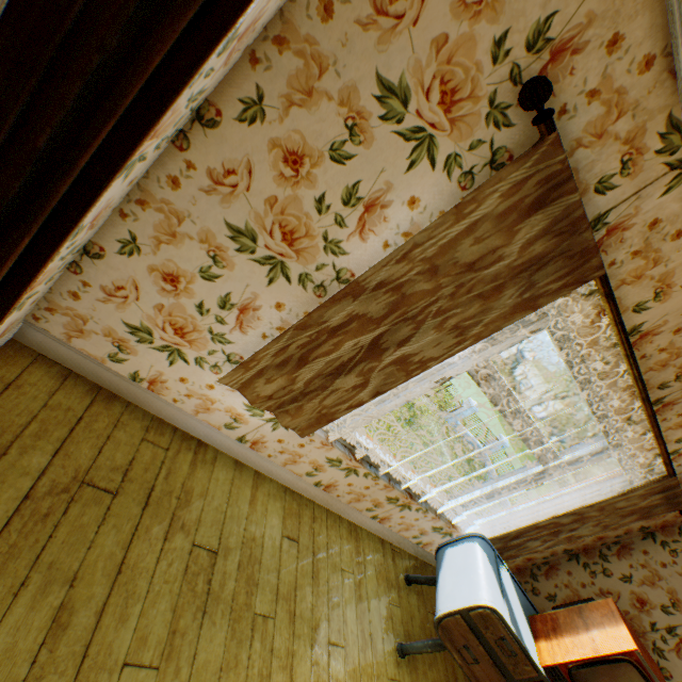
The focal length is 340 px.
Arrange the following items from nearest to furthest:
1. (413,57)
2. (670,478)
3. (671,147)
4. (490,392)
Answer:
(413,57)
(671,147)
(490,392)
(670,478)

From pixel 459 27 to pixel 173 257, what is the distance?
1409 millimetres

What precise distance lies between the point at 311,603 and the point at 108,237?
260 cm

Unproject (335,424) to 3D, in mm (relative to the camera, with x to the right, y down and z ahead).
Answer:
(-43, 614, 2504)

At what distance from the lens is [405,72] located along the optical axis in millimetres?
1198

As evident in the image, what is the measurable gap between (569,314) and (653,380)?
96 cm

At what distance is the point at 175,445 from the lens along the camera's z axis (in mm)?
2199

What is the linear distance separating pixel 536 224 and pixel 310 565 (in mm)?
2667

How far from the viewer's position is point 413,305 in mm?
1658

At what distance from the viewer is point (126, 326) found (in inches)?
70.6

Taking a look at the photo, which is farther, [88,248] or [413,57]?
[88,248]

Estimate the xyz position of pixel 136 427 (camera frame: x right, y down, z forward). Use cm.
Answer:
(-123, 53, 206)

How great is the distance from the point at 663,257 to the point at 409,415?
55.0 ft

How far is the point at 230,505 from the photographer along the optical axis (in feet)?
7.52

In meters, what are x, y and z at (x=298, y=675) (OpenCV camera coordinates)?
(-0.25, 2.01, 2.05)

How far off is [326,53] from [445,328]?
1.24m

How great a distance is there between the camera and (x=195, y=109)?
1.20m

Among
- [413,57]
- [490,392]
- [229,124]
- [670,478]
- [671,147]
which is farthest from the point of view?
[670,478]

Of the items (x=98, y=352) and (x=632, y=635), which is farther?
(x=632, y=635)

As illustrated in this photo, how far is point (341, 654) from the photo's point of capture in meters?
2.36

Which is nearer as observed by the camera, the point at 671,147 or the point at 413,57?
the point at 413,57

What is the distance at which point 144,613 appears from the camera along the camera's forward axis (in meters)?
1.61

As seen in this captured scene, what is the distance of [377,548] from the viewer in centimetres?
334
